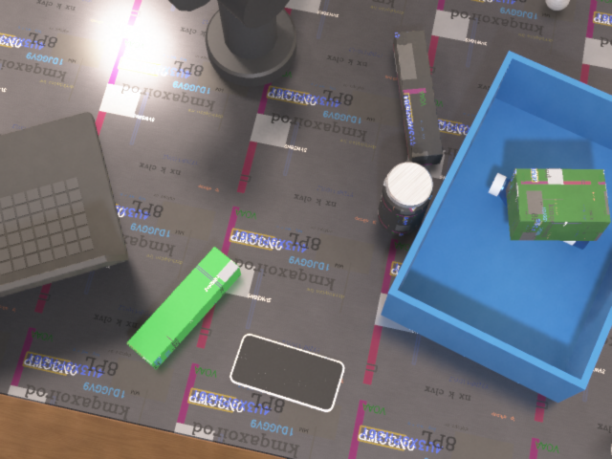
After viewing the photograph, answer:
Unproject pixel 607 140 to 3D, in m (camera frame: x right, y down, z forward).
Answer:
(0.430, -0.127, 1.254)

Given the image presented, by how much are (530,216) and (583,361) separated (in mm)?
190

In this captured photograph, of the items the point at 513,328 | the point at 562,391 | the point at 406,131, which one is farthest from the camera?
the point at 406,131

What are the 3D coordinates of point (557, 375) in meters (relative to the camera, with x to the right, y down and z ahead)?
(0.302, 0.175, 1.053)

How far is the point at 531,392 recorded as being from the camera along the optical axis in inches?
45.88

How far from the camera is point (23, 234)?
4.016 feet

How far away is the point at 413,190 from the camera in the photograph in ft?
3.680

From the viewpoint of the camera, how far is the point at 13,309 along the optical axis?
3.950ft

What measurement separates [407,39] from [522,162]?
0.245 metres

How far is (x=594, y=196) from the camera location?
3.644ft

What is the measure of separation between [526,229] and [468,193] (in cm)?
14.7

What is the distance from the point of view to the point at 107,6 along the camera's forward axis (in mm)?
1354

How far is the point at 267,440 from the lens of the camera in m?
1.147

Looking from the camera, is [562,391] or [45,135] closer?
[562,391]

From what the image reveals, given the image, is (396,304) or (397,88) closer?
(396,304)

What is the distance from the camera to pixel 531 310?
3.929ft

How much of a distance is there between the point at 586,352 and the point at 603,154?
32.6 cm
